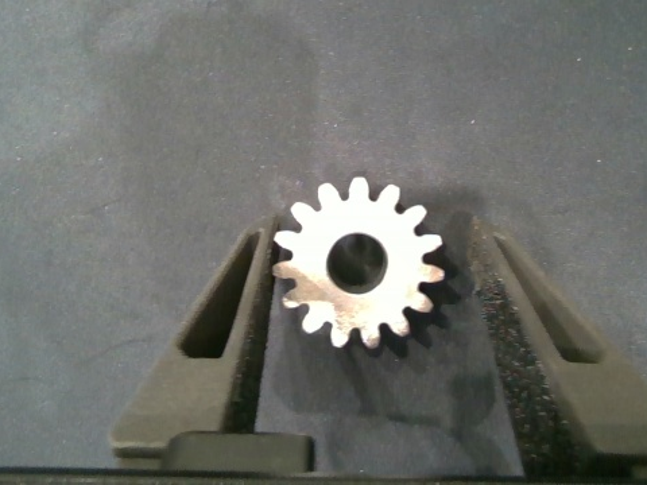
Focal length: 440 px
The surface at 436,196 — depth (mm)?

134

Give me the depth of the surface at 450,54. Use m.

0.132

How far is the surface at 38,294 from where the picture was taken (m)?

0.141

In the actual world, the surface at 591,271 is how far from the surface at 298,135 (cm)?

10.0

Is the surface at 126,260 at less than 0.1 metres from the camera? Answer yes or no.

No.

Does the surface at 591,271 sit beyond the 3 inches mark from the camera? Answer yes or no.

Yes.

